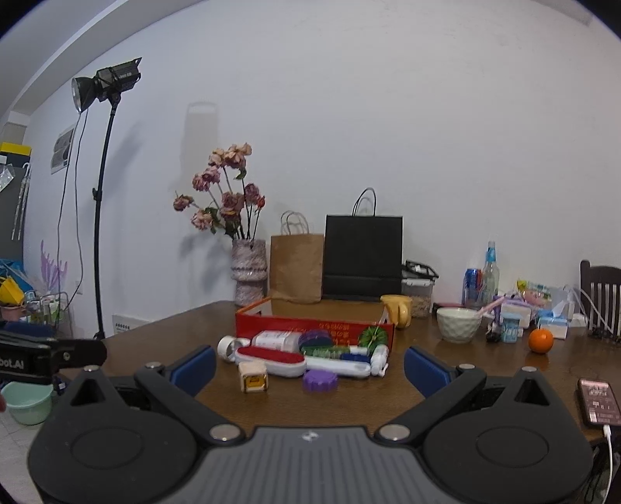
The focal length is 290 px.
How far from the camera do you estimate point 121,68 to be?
0.769m

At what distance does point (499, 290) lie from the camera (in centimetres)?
91.1

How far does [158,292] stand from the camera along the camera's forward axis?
1.247 metres

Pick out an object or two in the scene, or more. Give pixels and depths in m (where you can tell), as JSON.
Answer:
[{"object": "red-and-white lint brush", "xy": [271, 358], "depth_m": 0.467}, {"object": "phone", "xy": [595, 401]}, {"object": "purple lid", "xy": [320, 380], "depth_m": 0.412}, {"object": "red cardboard box", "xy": [313, 323], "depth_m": 0.568}]

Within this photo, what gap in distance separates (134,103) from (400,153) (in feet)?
4.888

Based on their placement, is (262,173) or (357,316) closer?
(357,316)

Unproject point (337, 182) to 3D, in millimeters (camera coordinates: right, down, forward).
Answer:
(93, -358, 1012)

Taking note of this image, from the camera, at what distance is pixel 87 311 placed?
1411mm

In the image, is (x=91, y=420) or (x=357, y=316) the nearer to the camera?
(x=91, y=420)

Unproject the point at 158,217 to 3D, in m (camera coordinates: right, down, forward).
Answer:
(-0.732, -0.297, 1.211)

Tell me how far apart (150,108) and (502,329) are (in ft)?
5.988

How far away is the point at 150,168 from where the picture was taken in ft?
3.948

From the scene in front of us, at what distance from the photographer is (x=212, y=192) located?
112.2cm

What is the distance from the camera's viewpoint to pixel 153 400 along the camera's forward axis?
67 mm

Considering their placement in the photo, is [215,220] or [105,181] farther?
[105,181]

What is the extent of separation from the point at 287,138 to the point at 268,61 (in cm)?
44.6

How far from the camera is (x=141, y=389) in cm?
7.2

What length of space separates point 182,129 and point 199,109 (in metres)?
0.127
